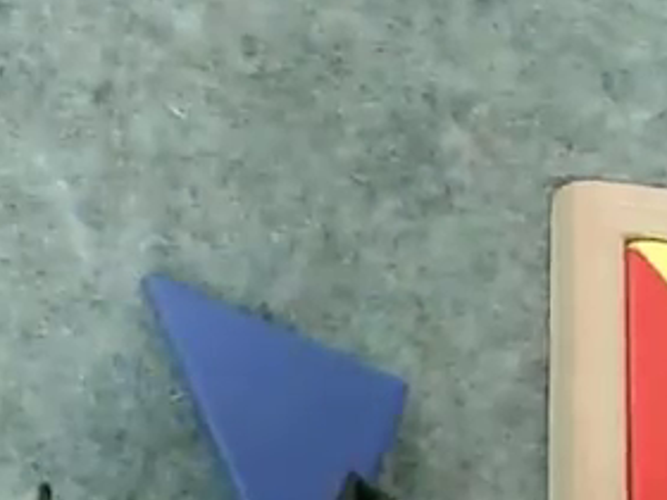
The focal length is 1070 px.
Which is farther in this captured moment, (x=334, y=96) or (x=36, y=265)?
(x=334, y=96)

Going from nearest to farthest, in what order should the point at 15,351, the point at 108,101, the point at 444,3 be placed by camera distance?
the point at 15,351 → the point at 108,101 → the point at 444,3

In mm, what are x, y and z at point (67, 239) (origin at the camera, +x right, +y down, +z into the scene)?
(-46, -2, 185)

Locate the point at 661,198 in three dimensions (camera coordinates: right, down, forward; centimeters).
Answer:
(6.0, -0.9, 21.4)

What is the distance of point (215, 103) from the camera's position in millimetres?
202

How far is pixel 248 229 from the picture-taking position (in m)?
0.195

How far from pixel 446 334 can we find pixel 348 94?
49 millimetres

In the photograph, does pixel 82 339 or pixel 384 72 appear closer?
pixel 82 339

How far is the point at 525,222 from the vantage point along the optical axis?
21.1 centimetres

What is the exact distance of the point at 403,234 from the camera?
0.203m

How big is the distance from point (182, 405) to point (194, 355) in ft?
0.037

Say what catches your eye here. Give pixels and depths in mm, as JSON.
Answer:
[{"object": "blue triangle", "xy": [282, 425], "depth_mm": 174}]

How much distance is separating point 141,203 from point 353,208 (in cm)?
3.9

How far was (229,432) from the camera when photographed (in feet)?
0.564

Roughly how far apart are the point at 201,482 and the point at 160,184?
54 mm

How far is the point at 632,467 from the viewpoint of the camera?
0.628 ft

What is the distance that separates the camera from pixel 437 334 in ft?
0.651

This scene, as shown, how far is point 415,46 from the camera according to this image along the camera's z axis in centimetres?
21.7
